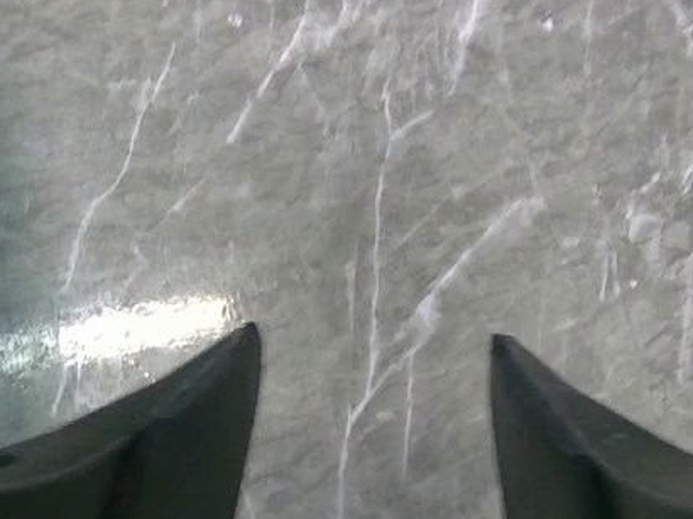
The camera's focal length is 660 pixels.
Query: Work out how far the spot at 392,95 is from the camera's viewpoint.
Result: 35.5 cm
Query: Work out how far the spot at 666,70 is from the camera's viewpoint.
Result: 38.6 cm
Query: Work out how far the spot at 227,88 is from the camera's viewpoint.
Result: 34.1 cm
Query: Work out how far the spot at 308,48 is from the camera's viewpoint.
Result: 35.3 cm
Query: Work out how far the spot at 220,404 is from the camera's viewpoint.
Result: 11.9 cm
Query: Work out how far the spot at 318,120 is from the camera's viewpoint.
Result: 34.6 cm
